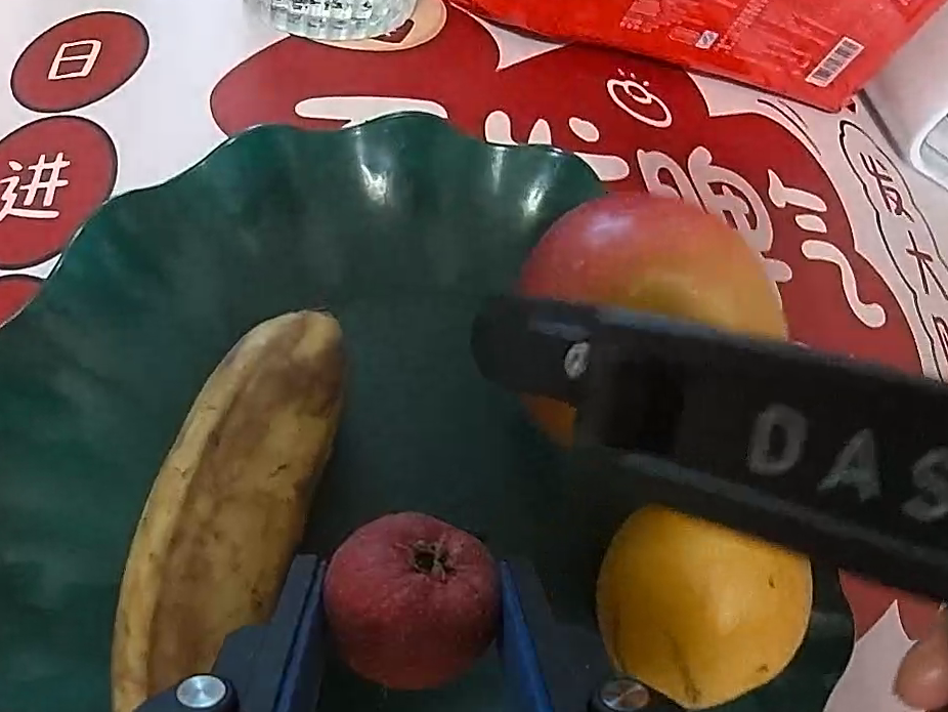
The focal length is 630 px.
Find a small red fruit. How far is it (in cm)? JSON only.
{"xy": [407, 584], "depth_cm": 10.9}
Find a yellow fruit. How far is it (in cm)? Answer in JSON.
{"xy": [703, 608], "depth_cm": 11.6}
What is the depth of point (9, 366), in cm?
12.4
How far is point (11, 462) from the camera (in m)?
0.121
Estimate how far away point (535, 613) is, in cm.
10.1
